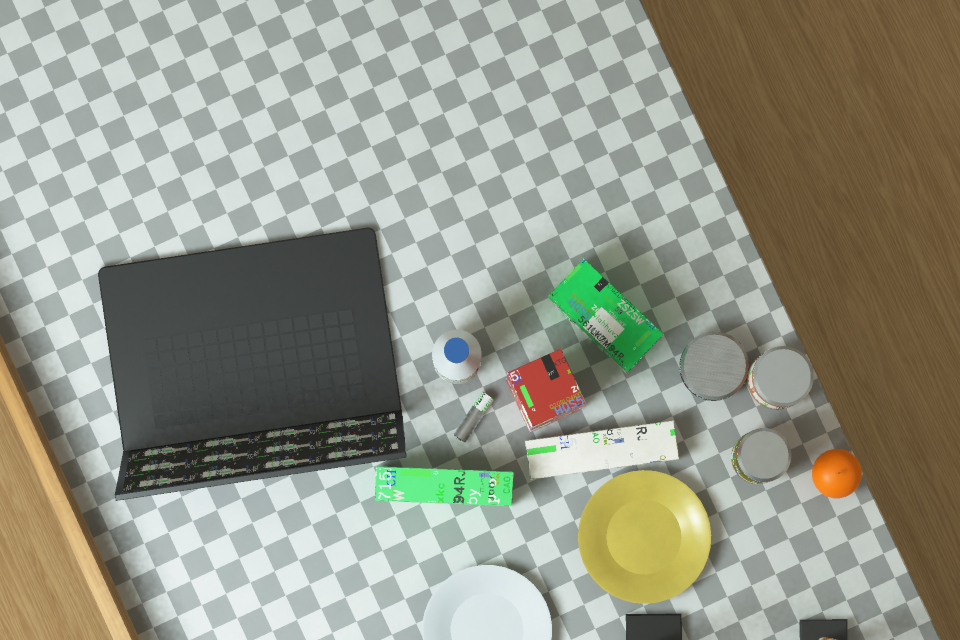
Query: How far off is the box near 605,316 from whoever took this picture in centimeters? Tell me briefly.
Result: About 484 cm from the camera.
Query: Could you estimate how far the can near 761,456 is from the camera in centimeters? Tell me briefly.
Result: Its depth is about 479 cm.
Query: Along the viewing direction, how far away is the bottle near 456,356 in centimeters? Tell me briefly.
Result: 469 cm or so.
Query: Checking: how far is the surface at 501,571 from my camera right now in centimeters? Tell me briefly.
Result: Roughly 488 cm.
